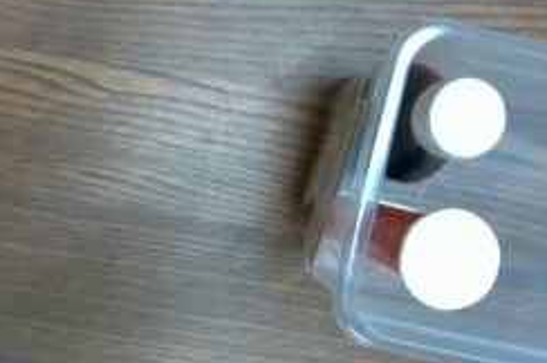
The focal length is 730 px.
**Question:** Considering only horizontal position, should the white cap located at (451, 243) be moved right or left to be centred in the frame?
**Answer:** left

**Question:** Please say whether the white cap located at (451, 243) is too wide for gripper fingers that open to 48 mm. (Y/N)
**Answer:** N

